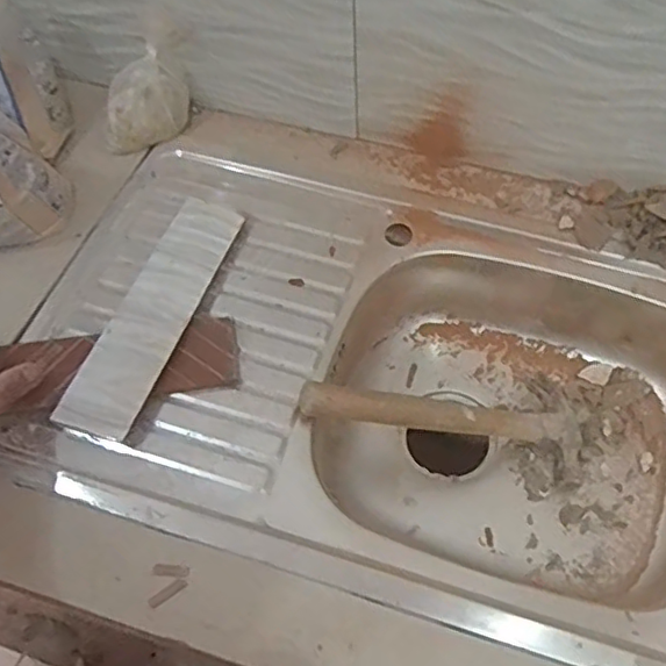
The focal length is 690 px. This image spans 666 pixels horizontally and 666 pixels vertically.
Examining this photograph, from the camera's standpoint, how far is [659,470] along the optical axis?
756mm

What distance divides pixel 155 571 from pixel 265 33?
23.26 inches

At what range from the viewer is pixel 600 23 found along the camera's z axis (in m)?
0.662

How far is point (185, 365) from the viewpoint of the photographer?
0.712 meters

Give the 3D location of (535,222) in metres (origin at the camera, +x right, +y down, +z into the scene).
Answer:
(0.233, -0.126, 0.793)

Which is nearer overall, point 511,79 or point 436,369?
point 511,79

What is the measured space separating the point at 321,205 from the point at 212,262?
0.148 meters

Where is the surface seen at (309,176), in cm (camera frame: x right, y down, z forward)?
(-2.6, -18.6, 84.7)

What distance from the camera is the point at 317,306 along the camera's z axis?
753 mm

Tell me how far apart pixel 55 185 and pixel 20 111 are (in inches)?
5.17

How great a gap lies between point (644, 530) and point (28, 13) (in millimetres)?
932

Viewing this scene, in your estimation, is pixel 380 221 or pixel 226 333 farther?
pixel 380 221

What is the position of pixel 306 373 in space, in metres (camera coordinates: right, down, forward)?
(-0.026, 0.043, 0.715)

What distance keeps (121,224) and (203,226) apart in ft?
0.322

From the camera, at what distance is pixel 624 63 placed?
0.687 meters

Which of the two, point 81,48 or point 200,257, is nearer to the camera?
point 200,257

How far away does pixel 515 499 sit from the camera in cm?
75.5

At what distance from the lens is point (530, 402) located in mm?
804

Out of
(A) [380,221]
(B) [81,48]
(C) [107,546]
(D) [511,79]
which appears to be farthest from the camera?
(B) [81,48]

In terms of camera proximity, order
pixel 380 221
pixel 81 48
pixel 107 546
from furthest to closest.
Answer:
1. pixel 81 48
2. pixel 380 221
3. pixel 107 546

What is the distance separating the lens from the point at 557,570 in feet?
2.326

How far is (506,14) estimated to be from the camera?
675 mm

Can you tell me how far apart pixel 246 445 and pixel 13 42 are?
1.799 feet
